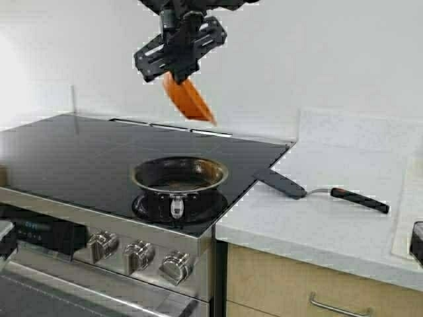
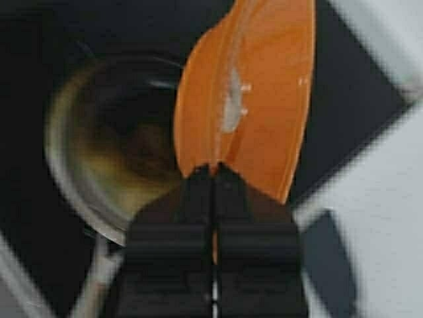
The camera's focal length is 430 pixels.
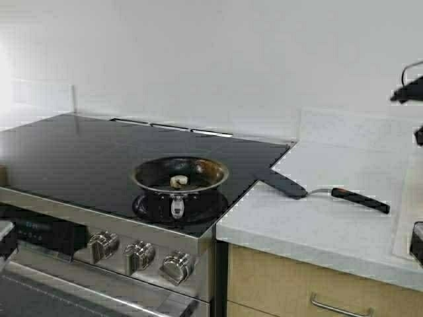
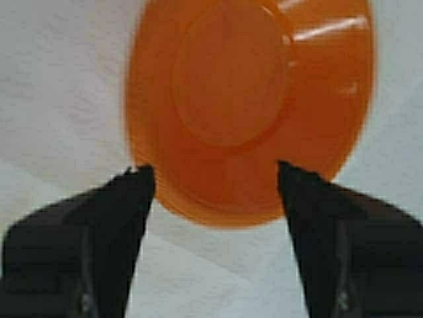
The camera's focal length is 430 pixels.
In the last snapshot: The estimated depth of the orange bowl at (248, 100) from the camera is 28 centimeters.
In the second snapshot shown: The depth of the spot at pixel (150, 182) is 38 centimeters.
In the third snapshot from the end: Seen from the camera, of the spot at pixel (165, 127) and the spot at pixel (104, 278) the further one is the spot at pixel (165, 127).
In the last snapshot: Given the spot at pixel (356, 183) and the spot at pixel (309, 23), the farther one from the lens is the spot at pixel (356, 183).
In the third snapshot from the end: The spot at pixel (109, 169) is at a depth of 37 centimeters.
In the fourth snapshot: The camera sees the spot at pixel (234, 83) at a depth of 27 centimeters.
